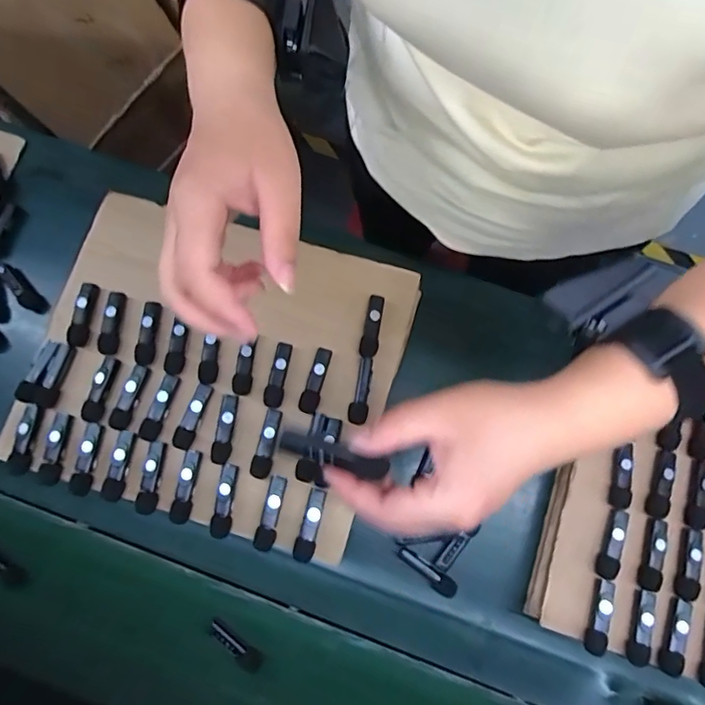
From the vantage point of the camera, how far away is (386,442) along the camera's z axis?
0.873 feet

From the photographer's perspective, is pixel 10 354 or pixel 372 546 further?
pixel 10 354

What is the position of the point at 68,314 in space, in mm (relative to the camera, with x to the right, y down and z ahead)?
(-286, -38, 492)

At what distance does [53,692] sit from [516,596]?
0.463 metres

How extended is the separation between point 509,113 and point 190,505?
407 mm

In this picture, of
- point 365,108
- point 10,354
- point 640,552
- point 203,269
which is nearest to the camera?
point 203,269

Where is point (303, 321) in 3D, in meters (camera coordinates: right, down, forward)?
(-0.049, -0.031, 0.487)

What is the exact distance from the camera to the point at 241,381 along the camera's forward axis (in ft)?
1.573

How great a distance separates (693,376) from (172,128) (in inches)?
32.47

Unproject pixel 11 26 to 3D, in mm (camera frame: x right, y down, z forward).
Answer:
(-529, -505, 759)

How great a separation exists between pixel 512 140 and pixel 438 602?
17.25 inches

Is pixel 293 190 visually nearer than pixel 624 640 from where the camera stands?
Yes

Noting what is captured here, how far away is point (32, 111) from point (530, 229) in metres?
0.812

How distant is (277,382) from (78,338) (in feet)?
0.674

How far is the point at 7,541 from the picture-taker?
1.735ft

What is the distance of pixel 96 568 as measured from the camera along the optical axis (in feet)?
1.716

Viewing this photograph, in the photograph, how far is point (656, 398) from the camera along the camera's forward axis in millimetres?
259

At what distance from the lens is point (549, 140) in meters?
0.292

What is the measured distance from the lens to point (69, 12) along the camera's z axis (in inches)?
31.41

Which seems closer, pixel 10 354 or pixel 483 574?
pixel 483 574

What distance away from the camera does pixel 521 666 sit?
0.490 metres

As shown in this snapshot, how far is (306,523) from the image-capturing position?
44.5 cm

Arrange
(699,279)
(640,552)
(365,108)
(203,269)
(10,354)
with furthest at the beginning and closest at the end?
(10,354) → (640,552) → (365,108) → (699,279) → (203,269)
